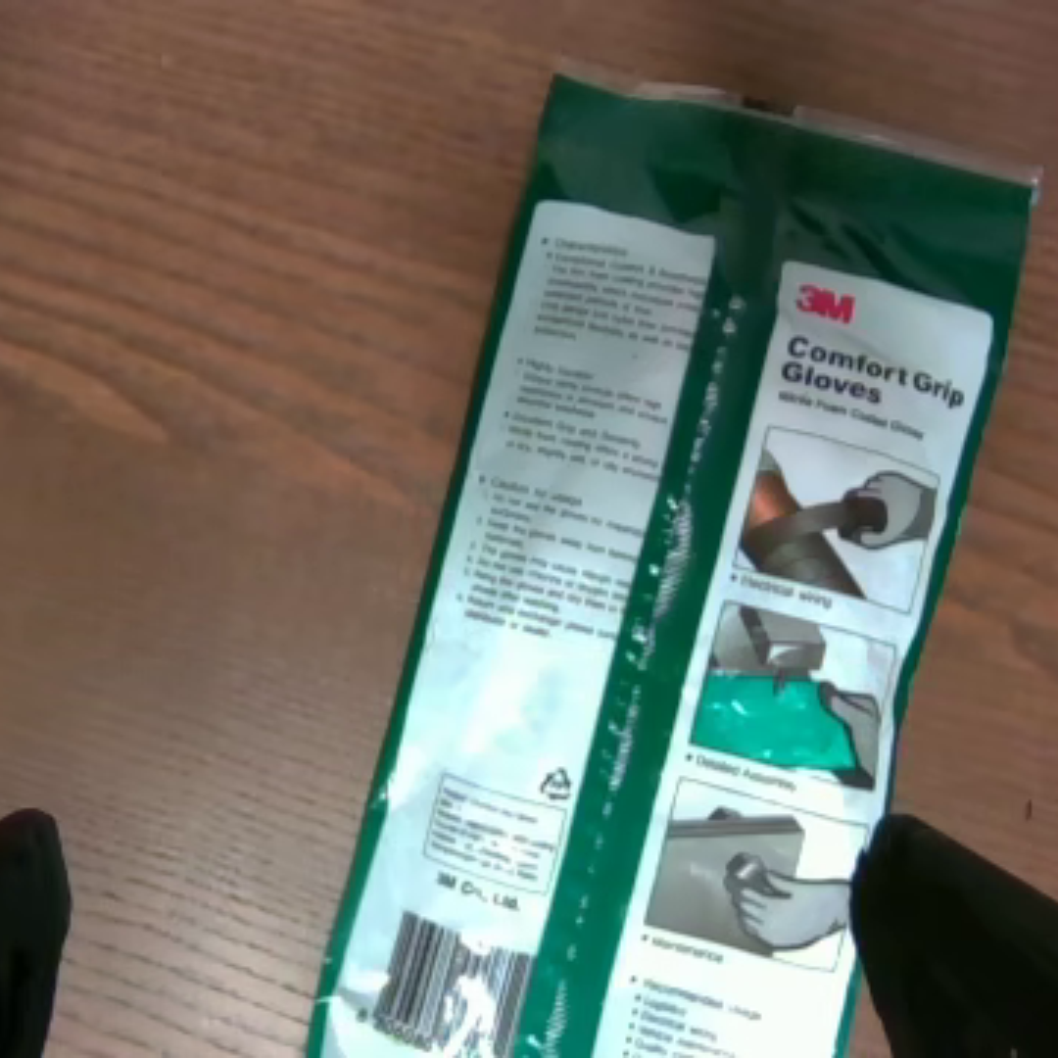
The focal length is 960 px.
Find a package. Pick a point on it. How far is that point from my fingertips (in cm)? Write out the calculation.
Where the fingertips would meet: at (442, 868), depth ~ 9.5 cm
Package: at (759, 289), depth ~ 25.6 cm
Forward = object depth - fingertip depth = 25.6 - 9.5 = 16.1 cm
Right of the fingertips ~ 8.3 cm
Down from the fingertips ~ -9.9 cm
Straight-line distance = sqrt(forward**2 + right**2 + down**2) = sqrt(16.1**2 + 8.3**2 + (-9.9)**2) = 20.6 cm
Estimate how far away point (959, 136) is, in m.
0.270
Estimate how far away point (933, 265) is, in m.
0.260
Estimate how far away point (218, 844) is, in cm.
26.5
